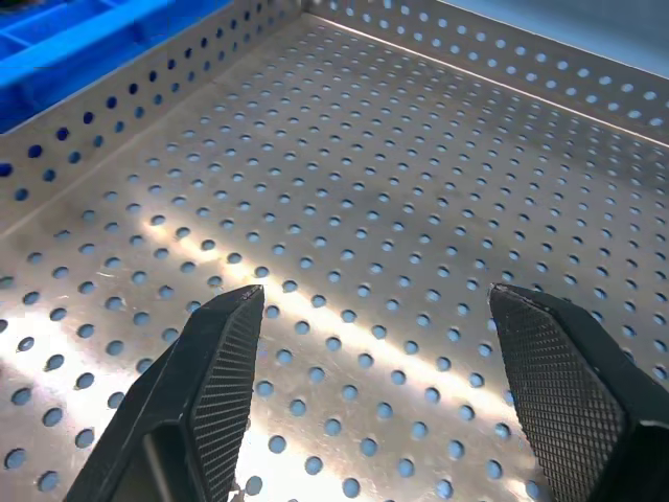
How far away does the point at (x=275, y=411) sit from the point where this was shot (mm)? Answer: 177 mm.
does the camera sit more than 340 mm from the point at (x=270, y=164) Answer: Nope.
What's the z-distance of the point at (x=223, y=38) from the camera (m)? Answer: 0.309 m.
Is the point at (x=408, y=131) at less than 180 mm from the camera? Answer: Nope.
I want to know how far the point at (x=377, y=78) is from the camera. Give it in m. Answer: 0.344 m.
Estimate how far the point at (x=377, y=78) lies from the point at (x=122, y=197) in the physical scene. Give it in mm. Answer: 223 mm.
